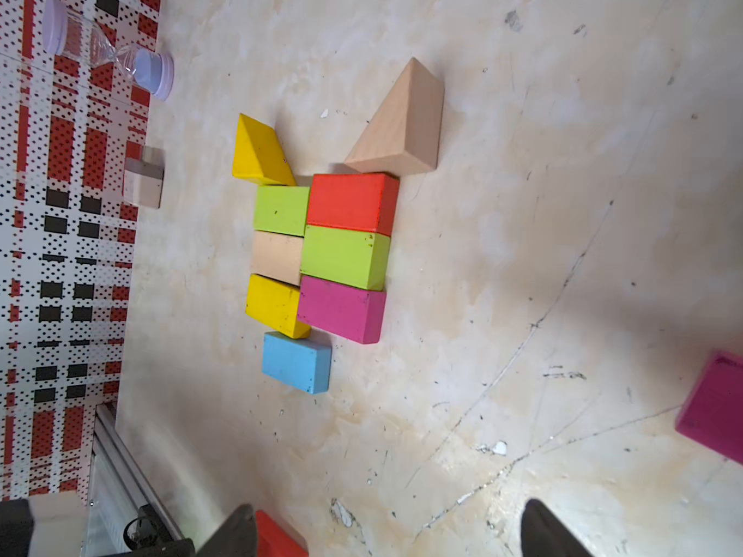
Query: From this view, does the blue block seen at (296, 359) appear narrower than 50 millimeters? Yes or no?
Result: yes
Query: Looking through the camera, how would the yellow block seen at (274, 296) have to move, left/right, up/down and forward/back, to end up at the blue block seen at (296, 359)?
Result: right 19 millimeters, then down 41 millimeters, then back 14 millimeters
